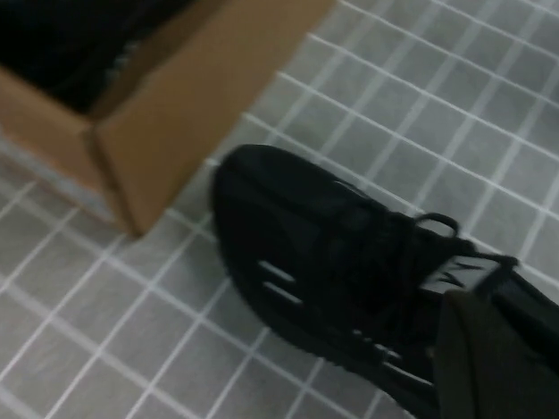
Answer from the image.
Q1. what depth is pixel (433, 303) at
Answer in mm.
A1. Its depth is about 249mm.

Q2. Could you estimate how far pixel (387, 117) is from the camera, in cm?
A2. It's roughly 39.3cm from the lens.

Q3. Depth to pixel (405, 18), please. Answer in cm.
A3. 44.1cm from the camera.

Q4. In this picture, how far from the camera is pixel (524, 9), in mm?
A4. 446mm from the camera.

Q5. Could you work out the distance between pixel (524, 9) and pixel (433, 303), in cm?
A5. Roughly 31.3cm.

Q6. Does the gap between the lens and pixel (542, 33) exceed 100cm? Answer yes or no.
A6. No.

